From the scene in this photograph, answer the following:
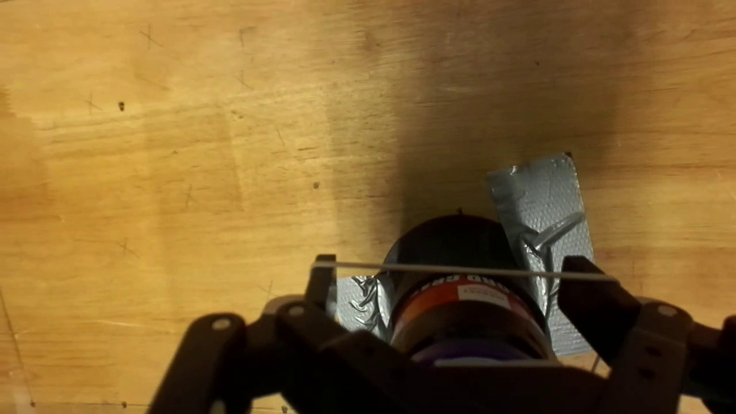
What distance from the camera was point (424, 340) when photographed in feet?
0.51

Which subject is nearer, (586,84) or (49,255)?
(586,84)

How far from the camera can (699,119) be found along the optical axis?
0.749 ft

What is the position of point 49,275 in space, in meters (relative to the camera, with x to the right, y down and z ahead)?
(-0.245, 0.051, 0.324)

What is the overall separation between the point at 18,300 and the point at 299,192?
0.828ft

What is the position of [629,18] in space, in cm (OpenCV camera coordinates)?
(13.8, -10.1, 22.4)

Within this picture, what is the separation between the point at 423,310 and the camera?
0.18 meters

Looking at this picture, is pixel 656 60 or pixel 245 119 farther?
pixel 245 119

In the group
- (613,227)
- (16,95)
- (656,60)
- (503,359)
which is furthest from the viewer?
(16,95)

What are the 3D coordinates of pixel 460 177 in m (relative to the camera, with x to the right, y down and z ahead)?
(0.055, -0.019, 0.256)

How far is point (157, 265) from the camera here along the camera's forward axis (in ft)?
1.00

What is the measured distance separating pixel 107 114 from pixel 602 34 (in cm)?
31.2

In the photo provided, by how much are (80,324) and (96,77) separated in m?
0.19

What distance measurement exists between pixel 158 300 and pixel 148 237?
48 mm

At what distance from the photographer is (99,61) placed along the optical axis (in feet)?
0.92

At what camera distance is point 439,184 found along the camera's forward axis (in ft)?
0.85

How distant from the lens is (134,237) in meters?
0.30

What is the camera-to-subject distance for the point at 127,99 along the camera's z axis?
28.3 centimetres

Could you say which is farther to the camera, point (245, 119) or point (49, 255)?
point (49, 255)

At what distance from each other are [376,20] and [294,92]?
6.5 cm

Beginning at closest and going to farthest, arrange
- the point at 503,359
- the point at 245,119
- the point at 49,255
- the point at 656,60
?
the point at 503,359, the point at 656,60, the point at 245,119, the point at 49,255

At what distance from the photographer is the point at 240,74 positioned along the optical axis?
0.874ft

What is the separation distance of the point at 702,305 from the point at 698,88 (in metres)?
0.12
